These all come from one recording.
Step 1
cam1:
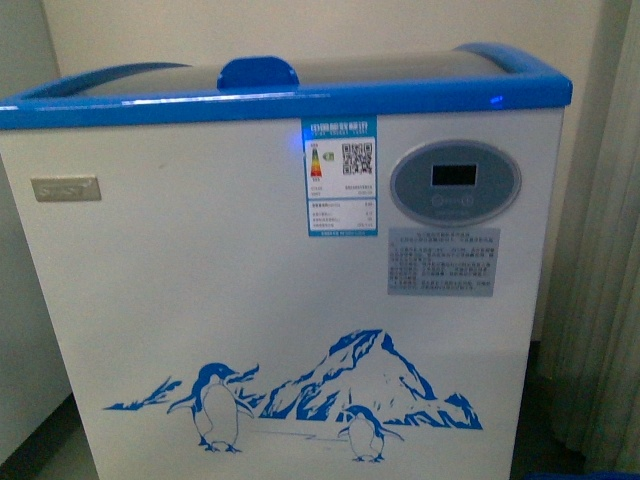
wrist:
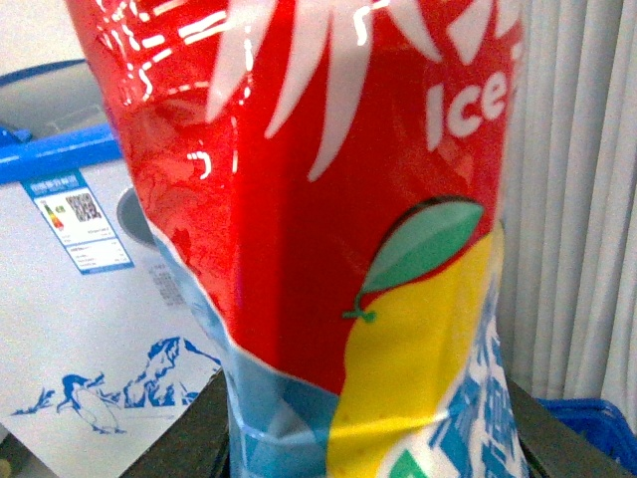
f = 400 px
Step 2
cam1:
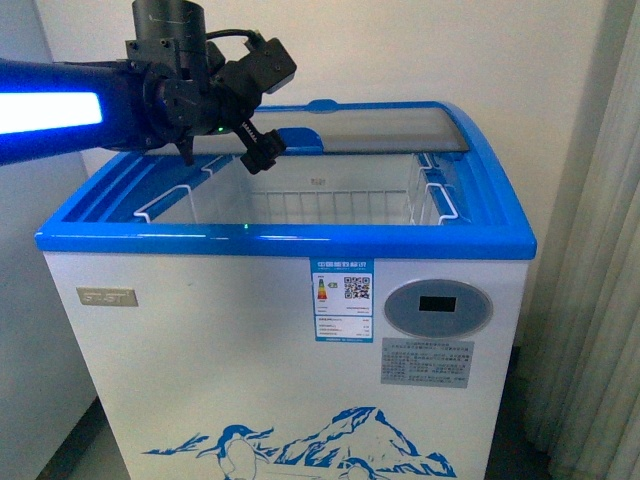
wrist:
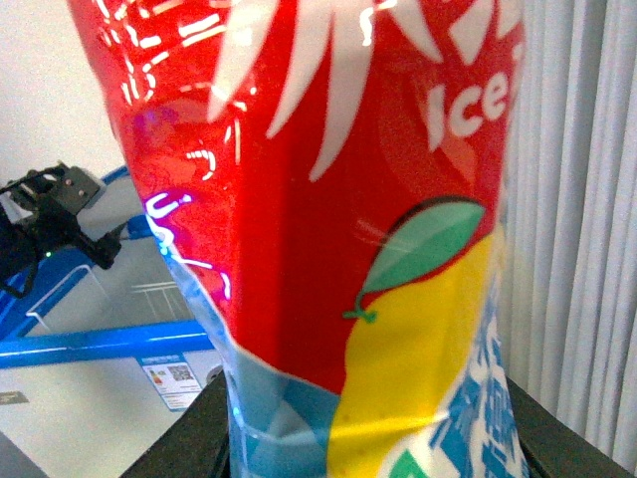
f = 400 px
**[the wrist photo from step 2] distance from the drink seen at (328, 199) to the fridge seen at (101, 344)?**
548 mm

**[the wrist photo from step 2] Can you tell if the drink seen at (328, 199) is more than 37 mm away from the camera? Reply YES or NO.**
YES

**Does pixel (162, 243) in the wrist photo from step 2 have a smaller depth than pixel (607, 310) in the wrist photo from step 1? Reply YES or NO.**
YES

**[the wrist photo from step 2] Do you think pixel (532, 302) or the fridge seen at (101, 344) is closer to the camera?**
the fridge seen at (101, 344)

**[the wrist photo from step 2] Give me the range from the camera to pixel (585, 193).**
465 mm

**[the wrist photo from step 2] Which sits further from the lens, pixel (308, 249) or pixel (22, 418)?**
pixel (22, 418)

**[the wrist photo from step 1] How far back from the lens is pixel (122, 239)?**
327 mm

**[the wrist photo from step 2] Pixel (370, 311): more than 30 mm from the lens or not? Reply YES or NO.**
YES

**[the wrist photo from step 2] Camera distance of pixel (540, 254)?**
582 mm

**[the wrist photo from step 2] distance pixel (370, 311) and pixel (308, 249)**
14 mm

